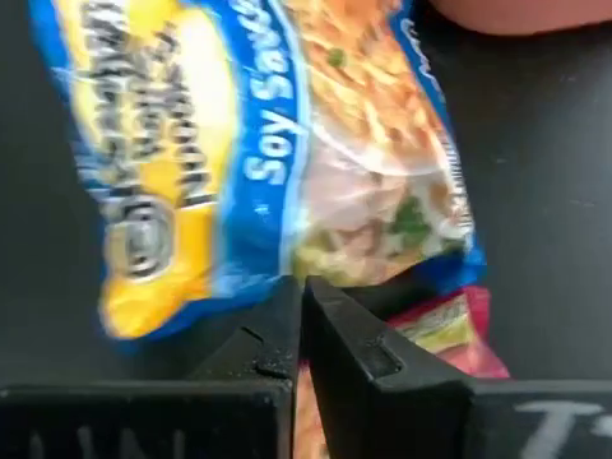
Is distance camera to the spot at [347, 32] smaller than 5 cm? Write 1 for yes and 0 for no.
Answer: 0
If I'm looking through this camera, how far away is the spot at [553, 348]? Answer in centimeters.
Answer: 14.7
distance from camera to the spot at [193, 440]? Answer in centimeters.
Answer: 3.6
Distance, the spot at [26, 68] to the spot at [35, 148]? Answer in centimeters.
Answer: 3.2
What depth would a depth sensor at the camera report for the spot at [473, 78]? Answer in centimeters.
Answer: 15.5
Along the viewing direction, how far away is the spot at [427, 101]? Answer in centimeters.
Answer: 12.1
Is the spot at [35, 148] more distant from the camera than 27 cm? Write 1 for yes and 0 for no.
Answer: 0
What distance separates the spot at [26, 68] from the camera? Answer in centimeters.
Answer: 14.8
